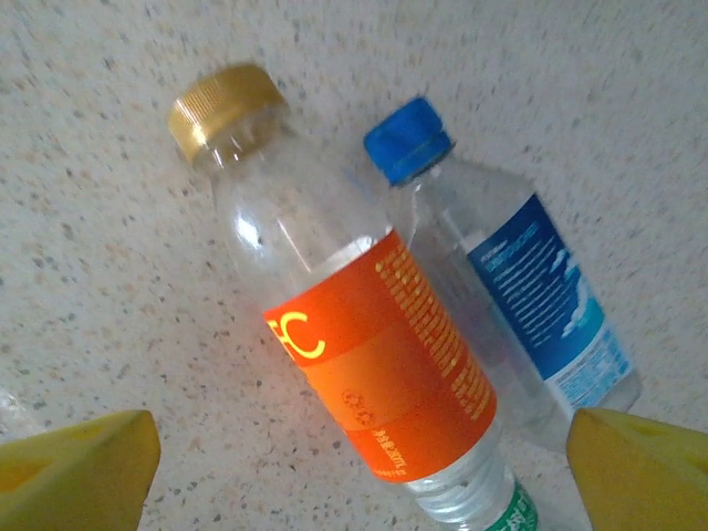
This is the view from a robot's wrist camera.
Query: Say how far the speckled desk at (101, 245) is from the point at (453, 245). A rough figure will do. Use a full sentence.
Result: Measured point to point, the speckled desk at (101, 245) and the point at (453, 245) are 13 centimetres apart.
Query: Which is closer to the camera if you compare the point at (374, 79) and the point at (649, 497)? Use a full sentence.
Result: Of the two, the point at (374, 79) and the point at (649, 497), the one nearest the camera is the point at (649, 497).
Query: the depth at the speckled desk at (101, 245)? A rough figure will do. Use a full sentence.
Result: From where the picture was taken, the speckled desk at (101, 245) is about 16 centimetres away.
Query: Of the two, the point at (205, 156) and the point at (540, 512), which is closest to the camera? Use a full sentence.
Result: Of the point at (205, 156) and the point at (540, 512), the shallower in depth is the point at (205, 156).
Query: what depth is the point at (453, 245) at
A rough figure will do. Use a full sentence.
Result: The point at (453, 245) sits 16 centimetres from the camera.
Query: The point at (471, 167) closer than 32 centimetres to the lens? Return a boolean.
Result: True
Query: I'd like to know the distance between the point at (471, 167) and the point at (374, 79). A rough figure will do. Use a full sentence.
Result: Going straight from the point at (471, 167) to the point at (374, 79) covers 7 centimetres.
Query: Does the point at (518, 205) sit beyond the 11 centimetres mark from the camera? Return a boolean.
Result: True
